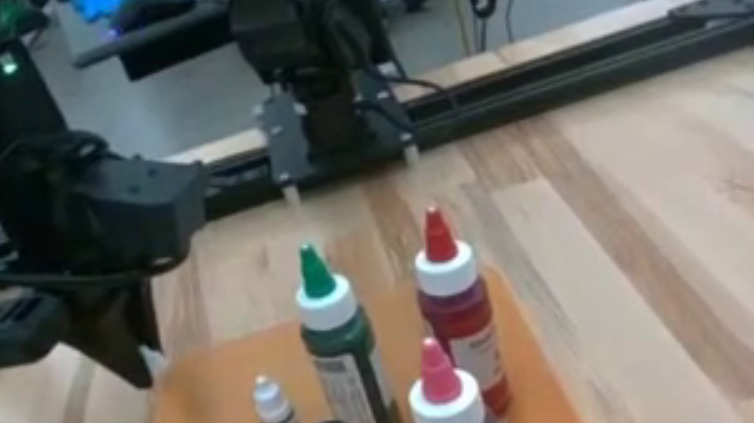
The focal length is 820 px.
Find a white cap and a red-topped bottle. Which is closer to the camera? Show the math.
White cap: at (449, 421), depth ~ 30.4 cm
Red-topped bottle: at (454, 299), depth ~ 38.4 cm
Compare the depths: 30.4 < 38.4
Closer: white cap
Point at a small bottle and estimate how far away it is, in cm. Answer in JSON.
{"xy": [336, 334], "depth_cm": 39.0}
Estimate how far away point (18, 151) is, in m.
0.394
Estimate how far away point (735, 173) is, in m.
0.547
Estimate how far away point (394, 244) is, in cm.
59.7
